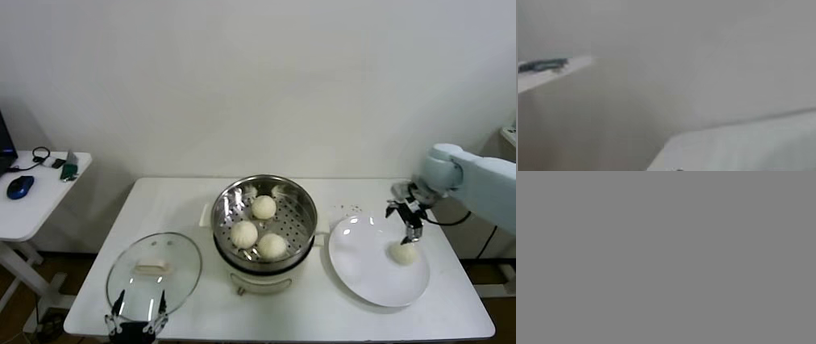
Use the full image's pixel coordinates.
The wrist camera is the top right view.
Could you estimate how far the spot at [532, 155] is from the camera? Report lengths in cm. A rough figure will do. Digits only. 96
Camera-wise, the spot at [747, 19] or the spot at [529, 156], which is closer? spot at [747, 19]
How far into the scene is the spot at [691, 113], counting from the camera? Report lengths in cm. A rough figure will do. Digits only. 81
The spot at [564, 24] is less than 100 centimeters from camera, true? yes
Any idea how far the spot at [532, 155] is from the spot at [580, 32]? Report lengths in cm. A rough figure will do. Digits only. 33
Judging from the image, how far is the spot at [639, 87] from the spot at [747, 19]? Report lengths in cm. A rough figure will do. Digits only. 28
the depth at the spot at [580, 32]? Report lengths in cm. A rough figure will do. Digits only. 85
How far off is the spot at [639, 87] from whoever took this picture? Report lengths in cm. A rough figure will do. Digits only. 84
